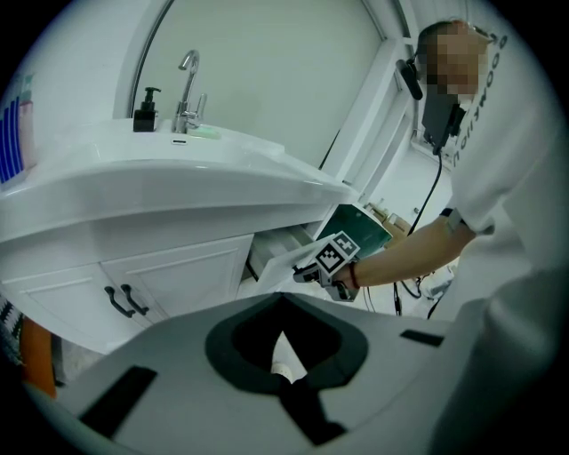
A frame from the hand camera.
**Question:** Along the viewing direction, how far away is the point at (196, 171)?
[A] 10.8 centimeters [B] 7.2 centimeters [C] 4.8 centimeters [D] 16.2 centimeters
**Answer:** [A]

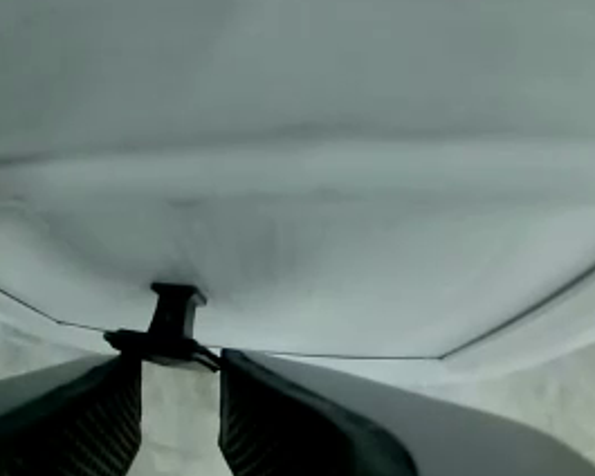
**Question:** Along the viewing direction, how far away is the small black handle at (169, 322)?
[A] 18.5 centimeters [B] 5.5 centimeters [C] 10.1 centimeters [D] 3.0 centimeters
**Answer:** [C]

